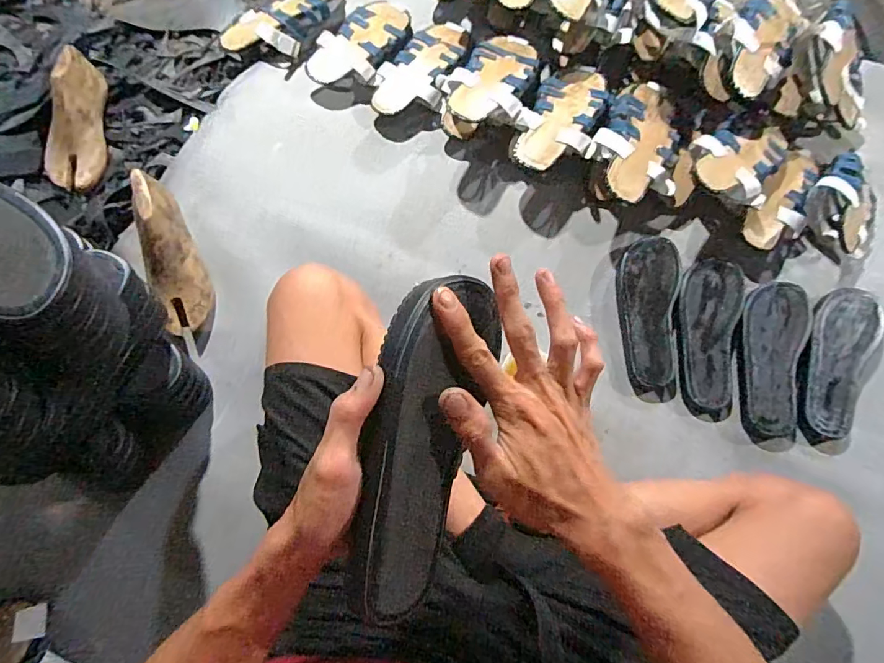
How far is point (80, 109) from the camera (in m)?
0.719
